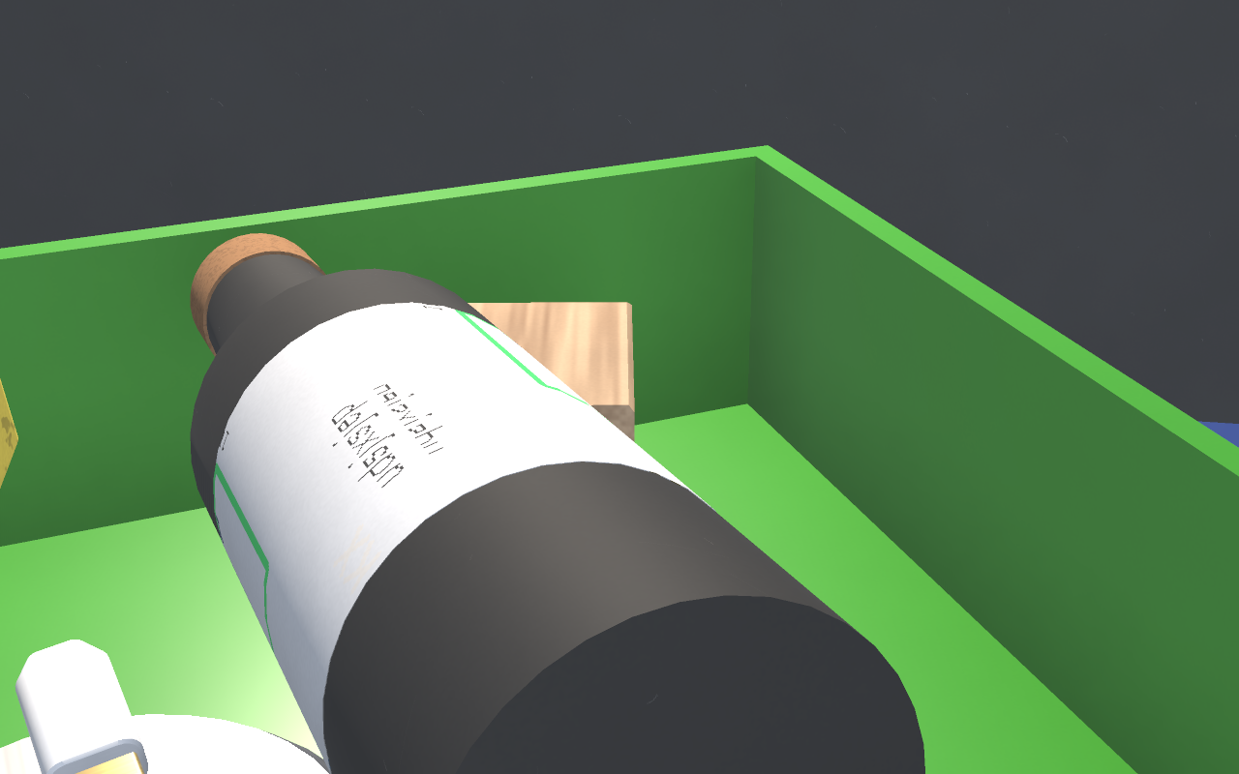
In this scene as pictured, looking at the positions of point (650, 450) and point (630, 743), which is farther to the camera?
point (650, 450)

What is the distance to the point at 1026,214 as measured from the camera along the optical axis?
69.2cm

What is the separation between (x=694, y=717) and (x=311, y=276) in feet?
0.629

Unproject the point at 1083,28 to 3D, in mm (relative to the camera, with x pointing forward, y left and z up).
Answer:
(656, -181, 140)

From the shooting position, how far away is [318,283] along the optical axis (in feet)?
0.934

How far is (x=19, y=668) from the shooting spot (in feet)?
1.172

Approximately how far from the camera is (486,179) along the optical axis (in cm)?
72.1

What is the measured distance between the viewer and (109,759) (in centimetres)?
26.2

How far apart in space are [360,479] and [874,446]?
20.7cm

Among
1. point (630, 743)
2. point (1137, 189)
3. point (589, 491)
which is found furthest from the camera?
point (1137, 189)

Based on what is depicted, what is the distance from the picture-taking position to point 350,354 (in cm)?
25.2

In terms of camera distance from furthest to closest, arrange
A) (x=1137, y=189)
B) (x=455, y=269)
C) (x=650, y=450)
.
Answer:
1. (x=1137, y=189)
2. (x=650, y=450)
3. (x=455, y=269)

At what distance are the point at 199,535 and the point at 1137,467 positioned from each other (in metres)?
0.220

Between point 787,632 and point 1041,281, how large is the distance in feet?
1.823

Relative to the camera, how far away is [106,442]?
0.401 m

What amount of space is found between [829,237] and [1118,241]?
32.6cm

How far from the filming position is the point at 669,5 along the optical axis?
26.63 inches

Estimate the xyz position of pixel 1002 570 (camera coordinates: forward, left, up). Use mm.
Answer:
(358, -82, -39)

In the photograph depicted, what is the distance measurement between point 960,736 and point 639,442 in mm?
140

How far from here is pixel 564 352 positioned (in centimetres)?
36.7

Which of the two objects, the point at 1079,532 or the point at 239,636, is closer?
the point at 1079,532

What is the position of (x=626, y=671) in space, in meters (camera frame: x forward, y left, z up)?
(0.170, -0.001, -0.029)

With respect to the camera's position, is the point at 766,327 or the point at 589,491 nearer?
the point at 589,491
